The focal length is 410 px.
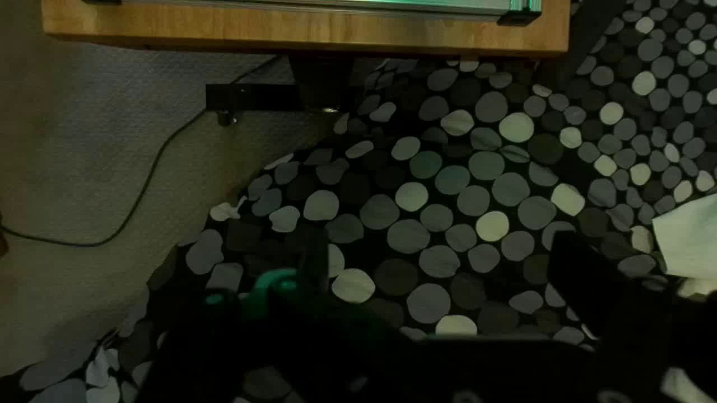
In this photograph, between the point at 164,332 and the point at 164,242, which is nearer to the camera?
the point at 164,332

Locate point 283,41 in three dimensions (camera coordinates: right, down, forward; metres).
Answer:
(-0.089, -0.185, 0.469)

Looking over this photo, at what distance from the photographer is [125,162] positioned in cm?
117.2

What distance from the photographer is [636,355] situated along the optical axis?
83mm

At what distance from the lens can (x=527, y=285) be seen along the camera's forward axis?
53.5 cm

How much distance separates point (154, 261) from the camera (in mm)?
1203

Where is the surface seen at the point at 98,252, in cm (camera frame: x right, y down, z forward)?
(-75.9, 14.4, 119.1)

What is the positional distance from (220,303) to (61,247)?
1361 mm

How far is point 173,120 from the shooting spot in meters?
1.170

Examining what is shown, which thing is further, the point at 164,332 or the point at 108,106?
the point at 108,106

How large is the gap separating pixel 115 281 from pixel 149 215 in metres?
0.222

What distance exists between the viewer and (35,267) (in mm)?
1181

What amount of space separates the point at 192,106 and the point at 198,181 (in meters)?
0.212

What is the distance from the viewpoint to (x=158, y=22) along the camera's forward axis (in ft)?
1.497

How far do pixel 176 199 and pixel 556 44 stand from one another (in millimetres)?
1055

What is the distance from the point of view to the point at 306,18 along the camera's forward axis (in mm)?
468

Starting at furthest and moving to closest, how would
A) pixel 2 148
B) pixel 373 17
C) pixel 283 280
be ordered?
pixel 2 148 → pixel 373 17 → pixel 283 280

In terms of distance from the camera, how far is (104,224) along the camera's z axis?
3.885 feet

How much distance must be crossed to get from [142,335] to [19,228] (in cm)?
80.9

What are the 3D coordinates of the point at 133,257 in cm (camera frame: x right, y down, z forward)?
(-66.5, 15.9, 119.8)

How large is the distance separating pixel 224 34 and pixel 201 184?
80.3 cm

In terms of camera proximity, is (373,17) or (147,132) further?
(147,132)

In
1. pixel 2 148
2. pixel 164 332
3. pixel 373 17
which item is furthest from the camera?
pixel 2 148
